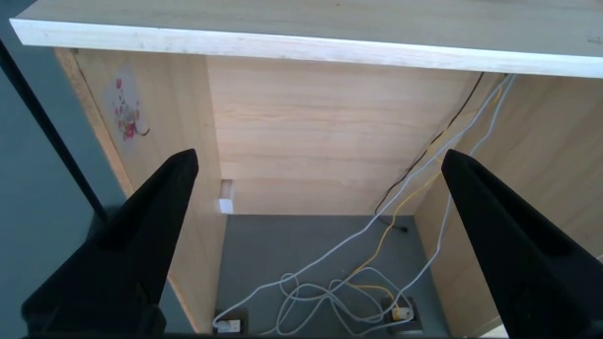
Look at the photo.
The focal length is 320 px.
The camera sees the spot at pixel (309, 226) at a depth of 126.5 centimetres.
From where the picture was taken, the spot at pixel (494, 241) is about 9.6 centimetres away.
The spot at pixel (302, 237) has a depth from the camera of 123.2 centimetres.
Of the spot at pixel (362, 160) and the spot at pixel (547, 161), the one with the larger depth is the spot at pixel (362, 160).
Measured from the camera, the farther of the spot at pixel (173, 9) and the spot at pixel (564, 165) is the spot at pixel (564, 165).
